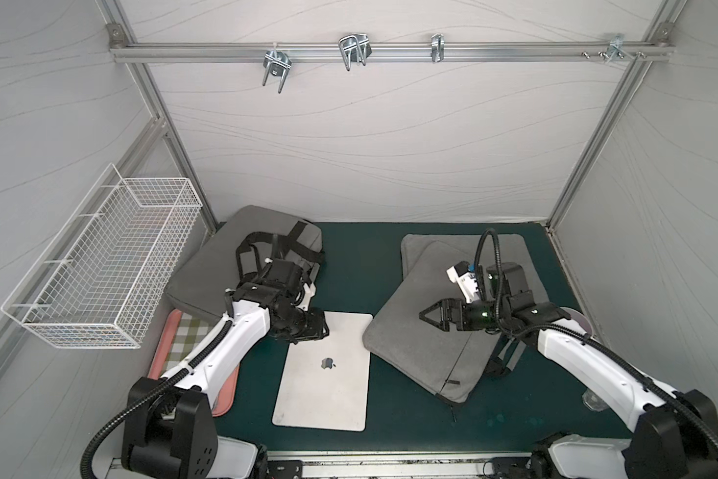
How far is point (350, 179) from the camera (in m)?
1.121
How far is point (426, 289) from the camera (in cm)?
102.1
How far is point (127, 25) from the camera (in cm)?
78.7
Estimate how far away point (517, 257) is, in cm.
111.5
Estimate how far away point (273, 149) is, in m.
1.043
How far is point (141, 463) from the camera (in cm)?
42.8
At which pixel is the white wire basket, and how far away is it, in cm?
(102, 281), 69.7 cm
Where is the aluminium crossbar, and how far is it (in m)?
(120, 51), 0.779 m
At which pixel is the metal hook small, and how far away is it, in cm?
(437, 51), 79.7 cm
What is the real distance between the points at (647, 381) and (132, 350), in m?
0.774
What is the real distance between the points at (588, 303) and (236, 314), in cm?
102.9
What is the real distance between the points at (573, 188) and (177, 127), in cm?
118.7
